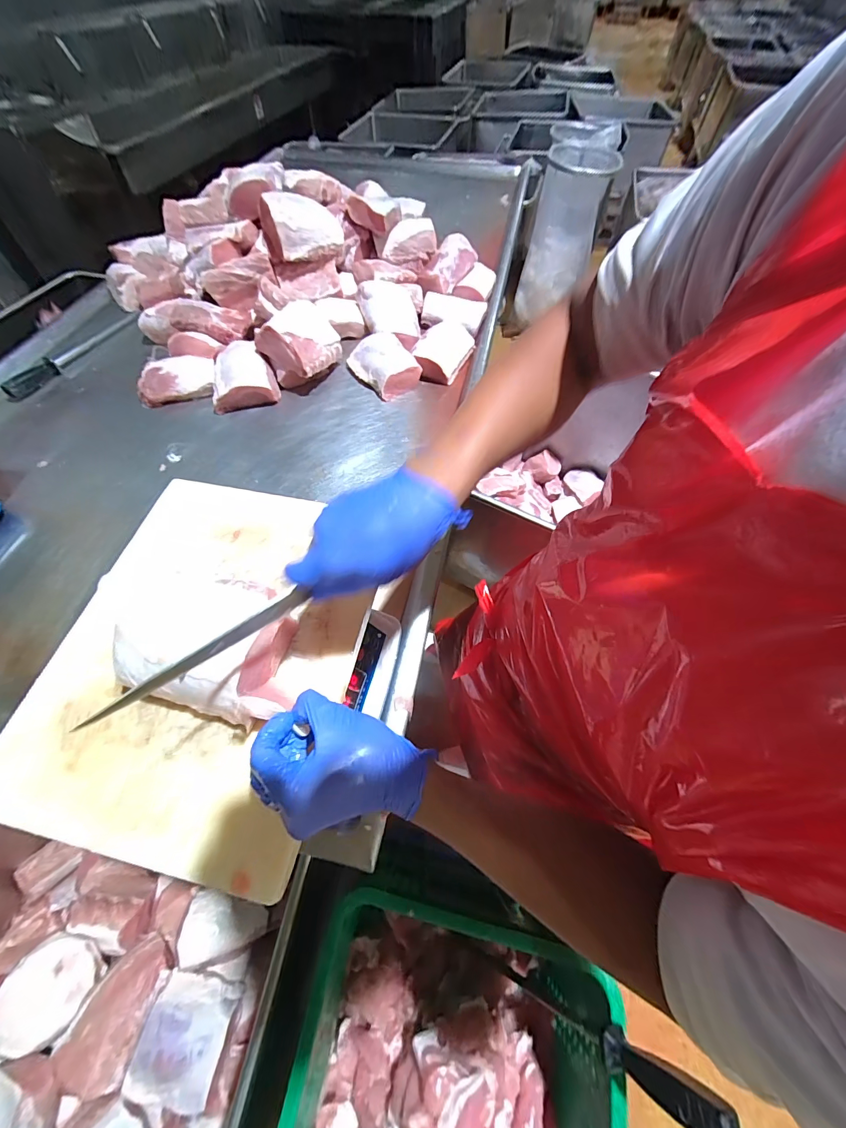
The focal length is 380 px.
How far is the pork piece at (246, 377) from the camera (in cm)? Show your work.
Endpoints: (246, 340), (246, 409)
Actual size ≈ 15.7 cm
Size in the image = 409 - 340 = 69 px
Distance from the camera = focal length * actual size / size in the image = 380 * 15.7 / 69 = 86.5 cm
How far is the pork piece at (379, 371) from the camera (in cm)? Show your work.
Endpoints: (360, 341), (408, 392)
Actual size ≈ 16.4 cm
Size in the image = sqrt((408 - 360)^2 + (392 - 341)^2) = 70 px
Distance from the camera = focal length * actual size / size in the image = 380 * 16.4 / 70 = 89.0 cm
